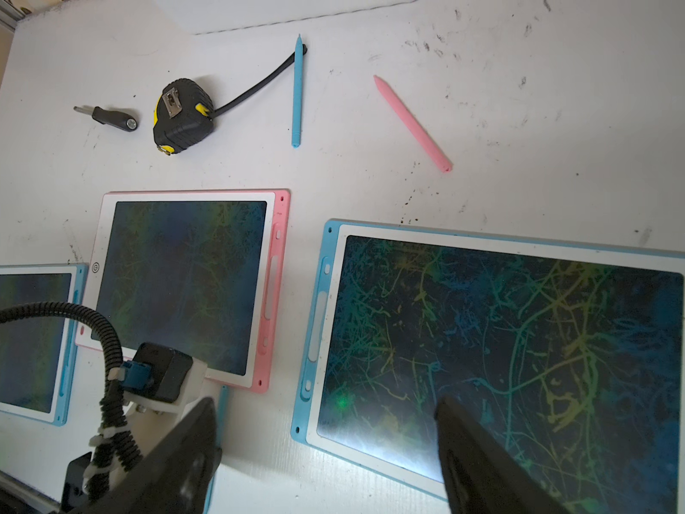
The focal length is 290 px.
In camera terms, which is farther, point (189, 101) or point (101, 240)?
point (101, 240)

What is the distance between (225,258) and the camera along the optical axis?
0.981ft

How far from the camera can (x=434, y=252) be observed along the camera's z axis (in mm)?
243

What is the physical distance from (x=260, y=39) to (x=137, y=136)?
0.673ft

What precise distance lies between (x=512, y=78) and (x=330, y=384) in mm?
288

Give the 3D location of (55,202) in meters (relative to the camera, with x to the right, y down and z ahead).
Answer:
(-0.432, -0.076, 0.398)

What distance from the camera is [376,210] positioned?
26.6 cm

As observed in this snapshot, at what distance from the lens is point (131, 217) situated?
0.34 meters

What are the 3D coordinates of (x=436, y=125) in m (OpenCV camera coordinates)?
(0.083, -0.110, 0.264)

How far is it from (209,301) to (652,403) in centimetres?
35.3

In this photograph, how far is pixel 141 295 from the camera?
322 millimetres

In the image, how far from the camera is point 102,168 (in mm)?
380

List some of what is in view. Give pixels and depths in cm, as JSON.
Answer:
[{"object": "loose blue stylus", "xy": [296, 92], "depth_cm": 30.2}]

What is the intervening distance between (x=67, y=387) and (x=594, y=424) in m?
0.53

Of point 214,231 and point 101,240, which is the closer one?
point 214,231

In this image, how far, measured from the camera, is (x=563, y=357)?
0.695 ft

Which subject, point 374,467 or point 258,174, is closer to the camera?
point 374,467

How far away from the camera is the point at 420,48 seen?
278 mm
